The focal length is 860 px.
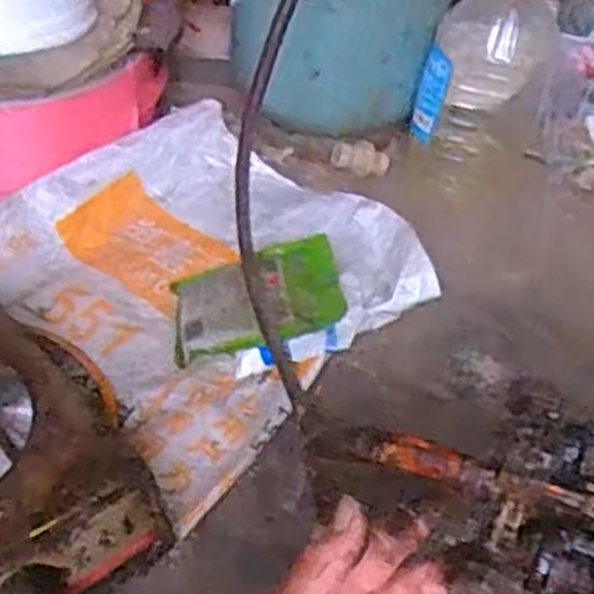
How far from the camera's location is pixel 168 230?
119.4 cm

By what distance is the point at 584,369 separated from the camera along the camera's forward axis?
1.079 metres

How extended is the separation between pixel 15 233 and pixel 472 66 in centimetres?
69.1

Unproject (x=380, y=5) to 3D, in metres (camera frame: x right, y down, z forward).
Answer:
(0.110, -0.384, 1.149)

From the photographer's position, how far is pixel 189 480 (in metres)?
0.909

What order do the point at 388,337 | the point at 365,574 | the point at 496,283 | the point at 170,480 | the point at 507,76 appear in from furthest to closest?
the point at 507,76 → the point at 496,283 → the point at 388,337 → the point at 170,480 → the point at 365,574

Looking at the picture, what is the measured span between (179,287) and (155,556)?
38.9 cm

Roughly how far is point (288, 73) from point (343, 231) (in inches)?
8.92

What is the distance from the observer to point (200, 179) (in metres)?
1.265

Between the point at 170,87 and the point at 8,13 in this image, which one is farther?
the point at 170,87

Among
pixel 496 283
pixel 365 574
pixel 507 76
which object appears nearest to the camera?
pixel 365 574

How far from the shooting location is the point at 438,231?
4.136ft

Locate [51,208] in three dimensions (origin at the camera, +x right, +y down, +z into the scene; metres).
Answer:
(-0.333, -0.121, 1.158)

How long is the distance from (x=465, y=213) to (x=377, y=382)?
0.382 meters

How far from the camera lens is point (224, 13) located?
134.1 centimetres

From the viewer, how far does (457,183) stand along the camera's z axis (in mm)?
1348

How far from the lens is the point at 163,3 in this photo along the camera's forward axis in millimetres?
1230

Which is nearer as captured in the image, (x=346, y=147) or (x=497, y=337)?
(x=497, y=337)

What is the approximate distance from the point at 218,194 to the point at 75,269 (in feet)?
0.795

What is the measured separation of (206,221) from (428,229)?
32.1 centimetres

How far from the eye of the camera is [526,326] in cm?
113.7

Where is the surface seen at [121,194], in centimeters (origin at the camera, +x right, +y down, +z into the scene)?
(-24.9, -14.5, 121.4)

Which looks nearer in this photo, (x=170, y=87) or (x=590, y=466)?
(x=590, y=466)
